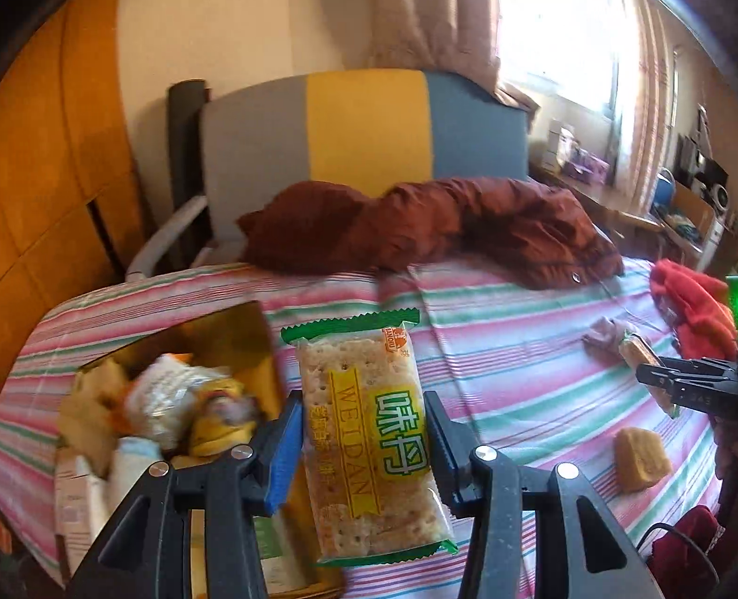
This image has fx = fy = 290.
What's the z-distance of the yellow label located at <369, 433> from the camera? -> Maybe 9.6 cm.
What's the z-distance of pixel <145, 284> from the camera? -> Maybe 42.5 cm.
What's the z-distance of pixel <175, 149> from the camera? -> Maybe 80.6 cm.
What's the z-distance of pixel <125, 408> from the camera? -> Maybe 17.2 cm.
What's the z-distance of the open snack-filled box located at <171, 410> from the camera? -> Maybe 18.6 cm.
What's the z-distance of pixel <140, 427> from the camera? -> Maybe 16.4 cm.
